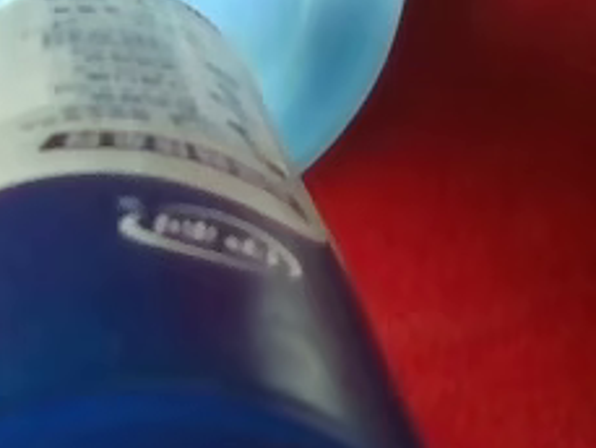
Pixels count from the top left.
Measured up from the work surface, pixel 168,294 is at 25.5 cm.
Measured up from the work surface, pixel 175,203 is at 24.1 cm.
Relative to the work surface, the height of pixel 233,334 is 25.7 cm.
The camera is 35.5 cm above the work surface.
